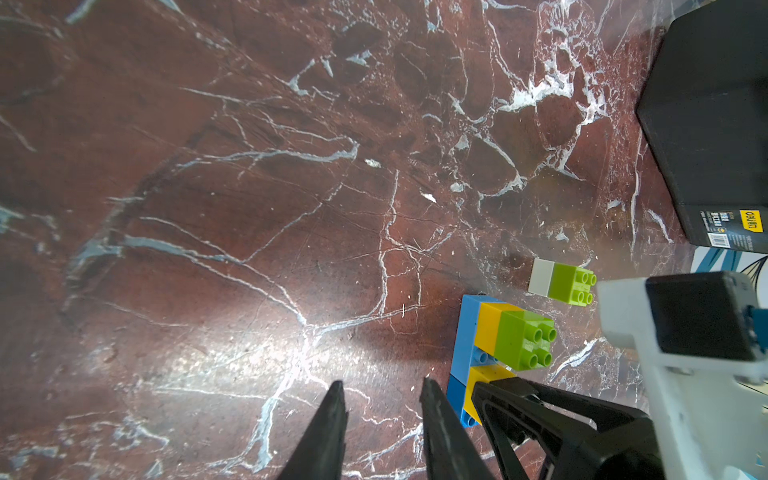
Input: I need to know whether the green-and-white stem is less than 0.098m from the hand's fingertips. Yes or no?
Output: no
